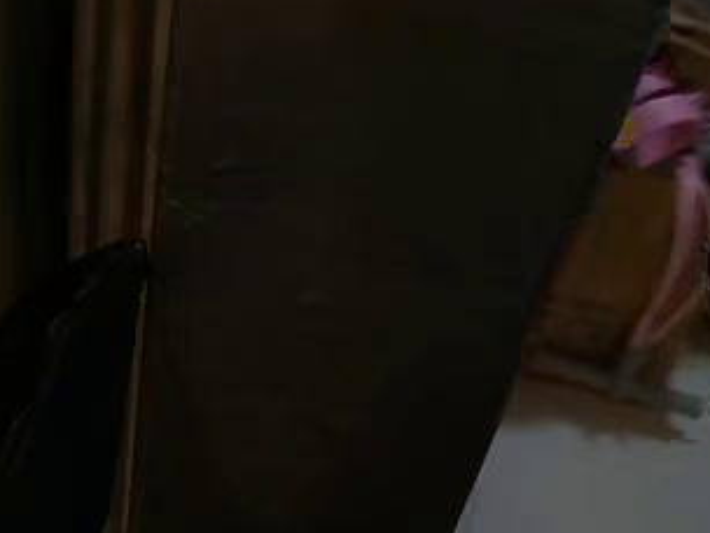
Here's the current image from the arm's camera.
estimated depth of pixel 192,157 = 84 millimetres
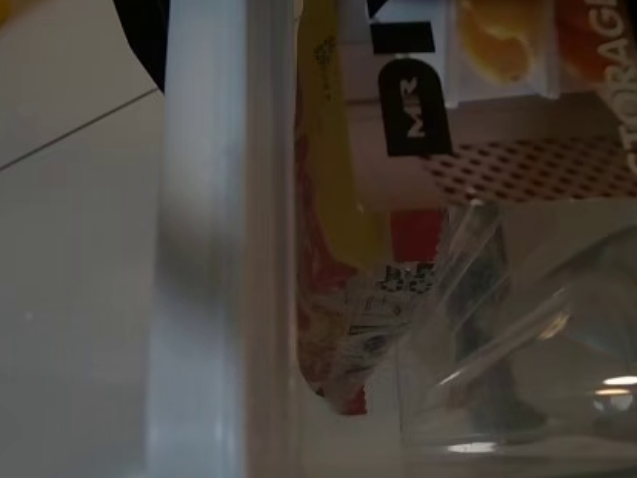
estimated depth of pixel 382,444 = 93 millimetres
